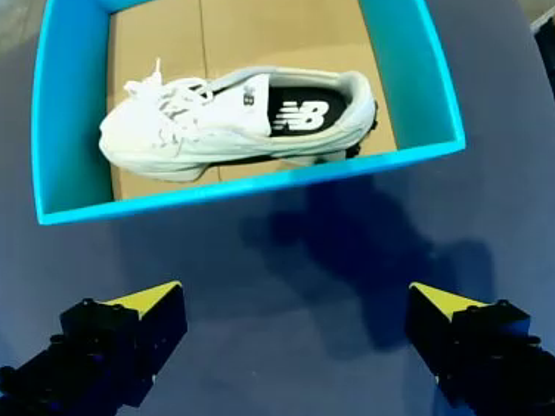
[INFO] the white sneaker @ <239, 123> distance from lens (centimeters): 24.4
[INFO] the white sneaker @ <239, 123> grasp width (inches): 3.2
